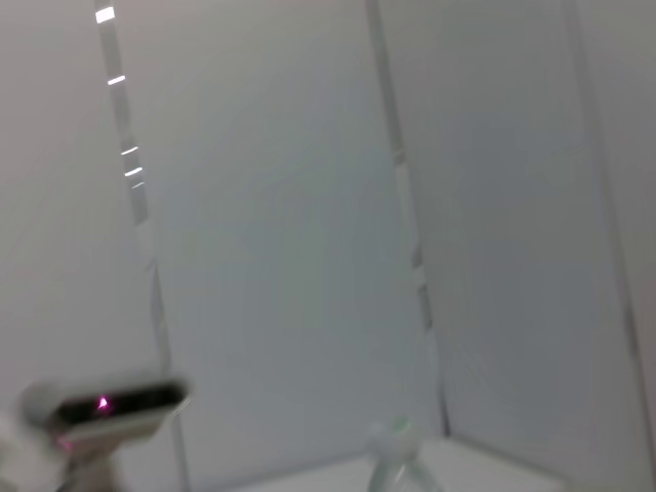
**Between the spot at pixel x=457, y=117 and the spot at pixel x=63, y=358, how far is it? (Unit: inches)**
24.0

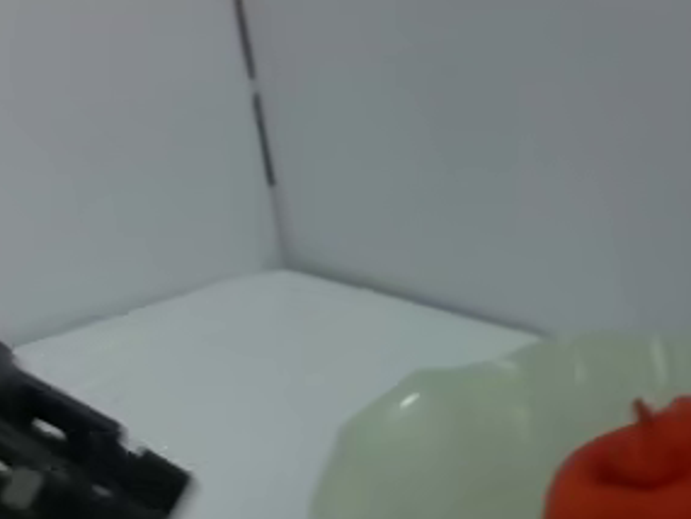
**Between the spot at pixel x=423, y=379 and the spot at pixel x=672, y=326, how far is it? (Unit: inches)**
6.9

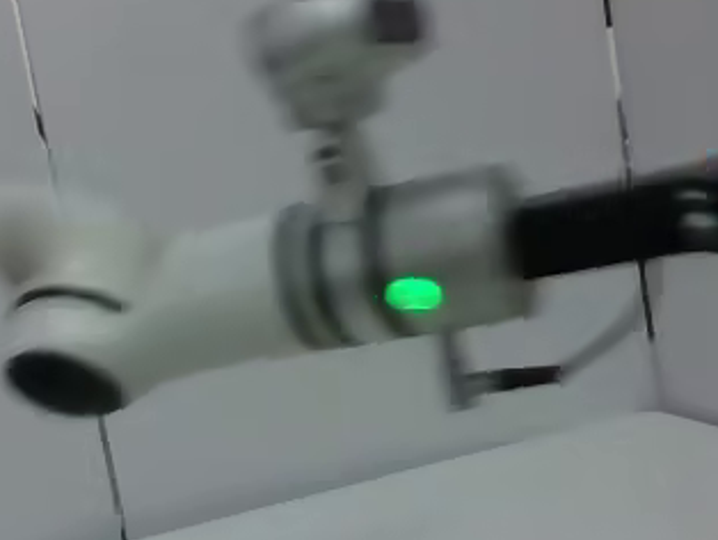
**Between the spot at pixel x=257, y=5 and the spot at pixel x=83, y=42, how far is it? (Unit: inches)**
4.6

